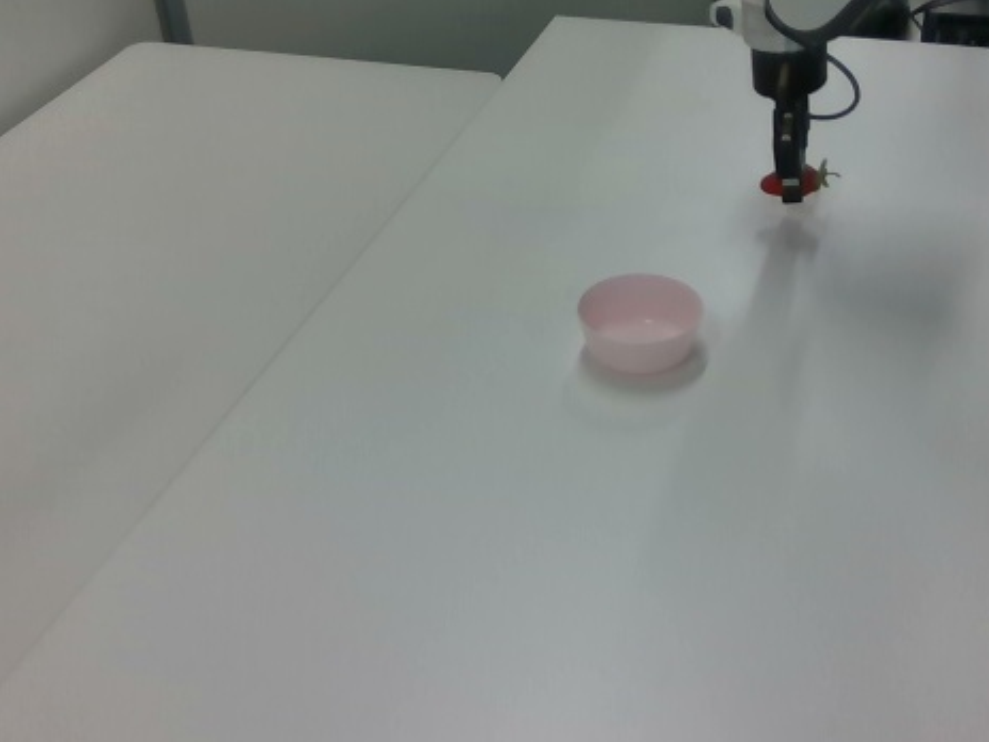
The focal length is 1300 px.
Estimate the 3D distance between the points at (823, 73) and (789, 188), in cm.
12.6
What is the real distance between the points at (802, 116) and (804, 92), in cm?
3.6
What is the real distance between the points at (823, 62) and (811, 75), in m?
0.021
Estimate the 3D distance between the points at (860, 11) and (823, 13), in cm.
3.0
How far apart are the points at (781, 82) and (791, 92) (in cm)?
1.6
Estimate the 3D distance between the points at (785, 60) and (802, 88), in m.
0.034
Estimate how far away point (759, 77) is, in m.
1.307
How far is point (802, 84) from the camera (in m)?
1.293
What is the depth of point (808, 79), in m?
1.292
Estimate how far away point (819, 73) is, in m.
1.295
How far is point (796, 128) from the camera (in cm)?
132.0
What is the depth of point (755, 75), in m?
1.313
